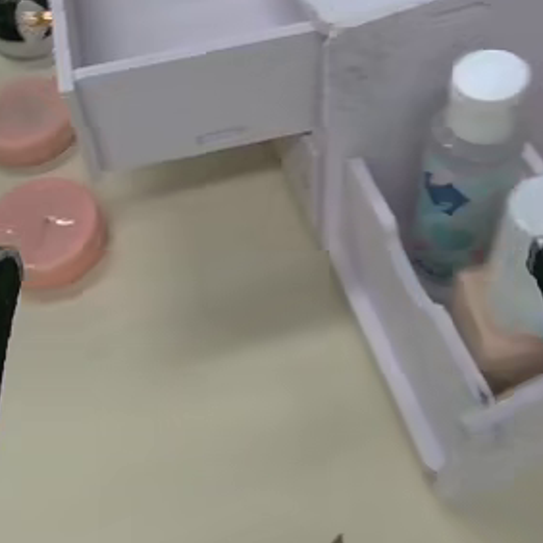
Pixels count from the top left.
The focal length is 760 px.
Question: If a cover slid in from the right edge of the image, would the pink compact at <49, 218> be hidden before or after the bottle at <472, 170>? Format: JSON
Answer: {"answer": "after"}

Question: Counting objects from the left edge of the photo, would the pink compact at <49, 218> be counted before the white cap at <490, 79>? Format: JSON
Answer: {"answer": "yes"}

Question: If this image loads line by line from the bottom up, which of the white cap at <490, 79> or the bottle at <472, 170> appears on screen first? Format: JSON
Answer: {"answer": "the bottle"}

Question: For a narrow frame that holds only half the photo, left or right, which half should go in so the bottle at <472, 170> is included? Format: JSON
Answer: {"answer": "right"}

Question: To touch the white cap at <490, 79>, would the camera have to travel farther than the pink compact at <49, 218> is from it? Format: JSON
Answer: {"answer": "no"}

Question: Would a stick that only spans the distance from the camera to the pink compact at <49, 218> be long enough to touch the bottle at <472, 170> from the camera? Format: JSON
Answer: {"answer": "yes"}

